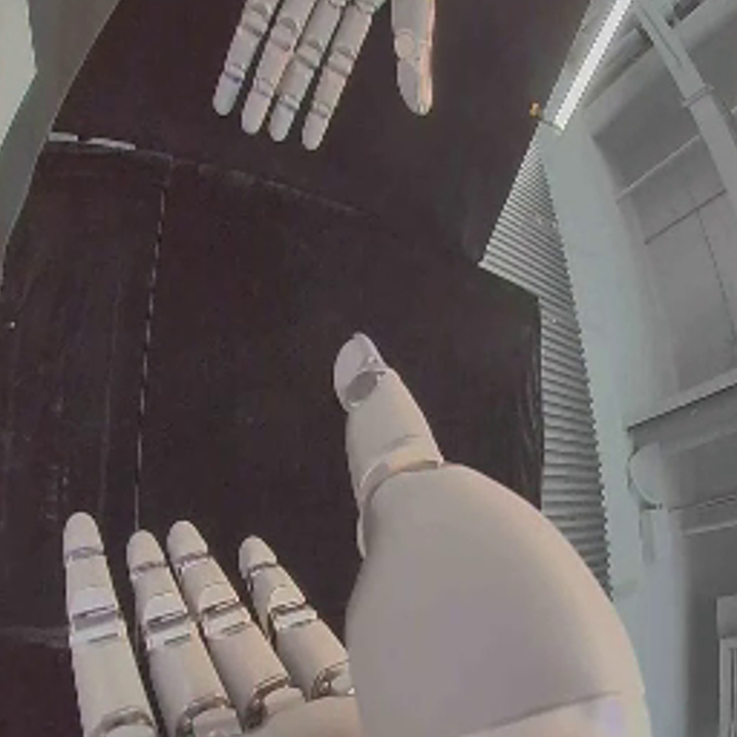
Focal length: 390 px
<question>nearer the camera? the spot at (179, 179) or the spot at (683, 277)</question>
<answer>The spot at (179, 179)</answer>
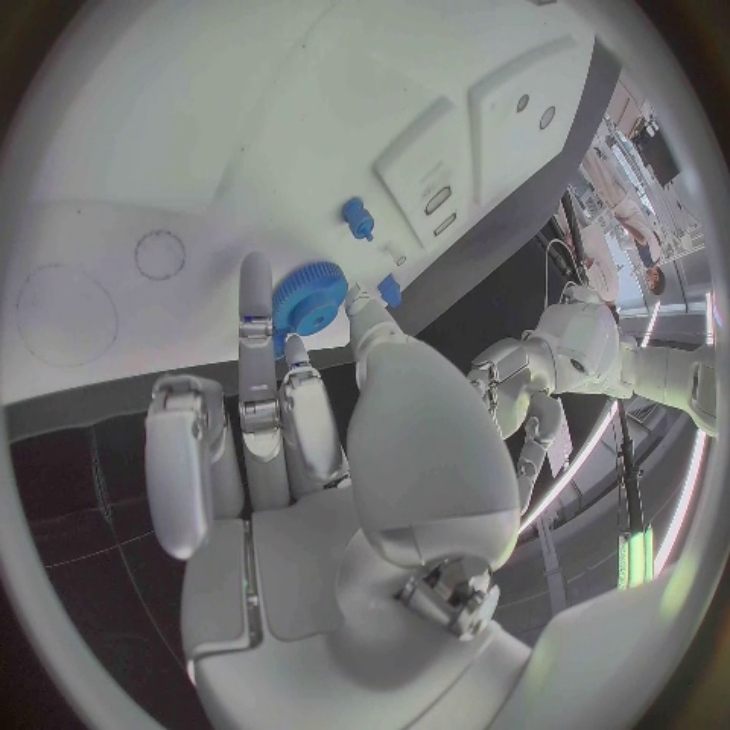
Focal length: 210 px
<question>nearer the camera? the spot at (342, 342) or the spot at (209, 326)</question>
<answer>The spot at (209, 326)</answer>
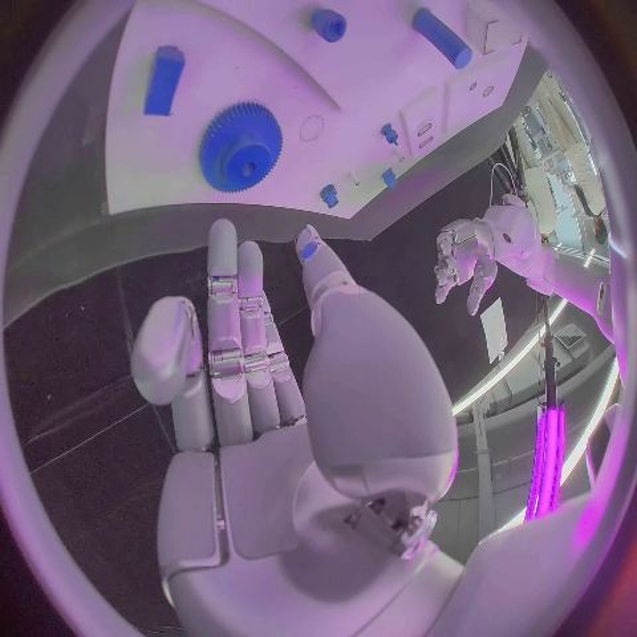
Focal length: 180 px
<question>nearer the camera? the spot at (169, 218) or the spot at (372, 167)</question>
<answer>The spot at (169, 218)</answer>
